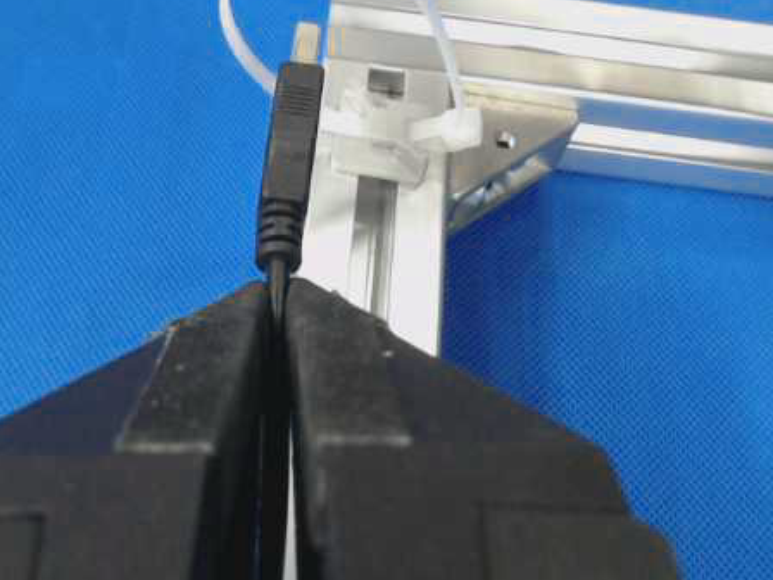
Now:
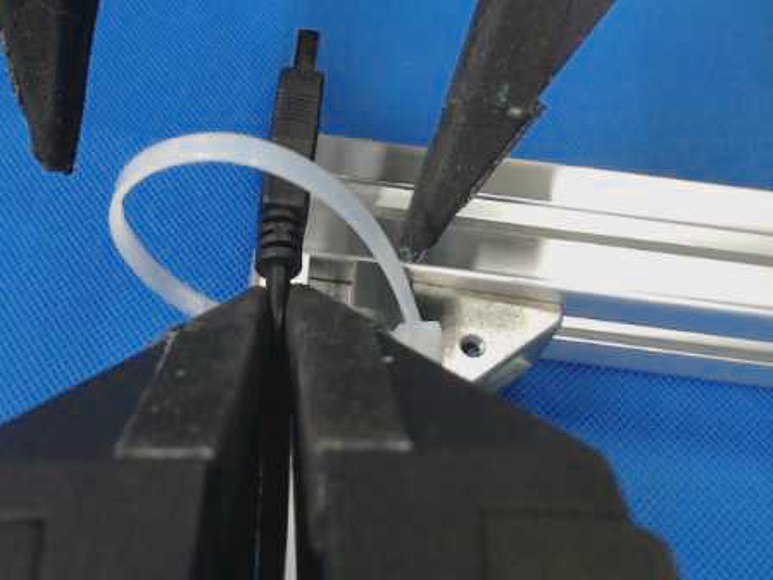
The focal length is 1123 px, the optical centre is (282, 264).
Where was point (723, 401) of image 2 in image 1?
[724, 210]
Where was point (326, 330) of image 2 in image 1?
on the gripper
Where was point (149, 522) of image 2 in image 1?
on the gripper
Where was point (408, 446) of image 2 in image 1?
on the gripper
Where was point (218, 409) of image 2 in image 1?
on the gripper
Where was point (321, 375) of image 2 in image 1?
on the gripper
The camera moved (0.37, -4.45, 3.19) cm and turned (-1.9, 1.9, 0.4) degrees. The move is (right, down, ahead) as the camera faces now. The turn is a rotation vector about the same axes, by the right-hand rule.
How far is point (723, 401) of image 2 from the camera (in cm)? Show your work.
In image 1: (724, 210)
Lens distortion: small
Corrected for the turn = (724, 210) rotated by (1.9, -1.9, -0.4) degrees = (682, 171)
Shift in y = 171 - 401 = -230 px
Pixels from centre = 171 - 264 = -93 px
Depth = (focal length * move down - pixels from centre * move ahead) / shift = (1123 * (-4.45) - (-93) * 3.19) / (-230) = (-4997.35 - (-296.67)) / (-230) = -4700.68 / (-230) = 20.4 cm
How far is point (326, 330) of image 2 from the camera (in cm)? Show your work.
In image 1: it moves with the camera, so can't triangulate
Estimated depth: about 12.8 cm
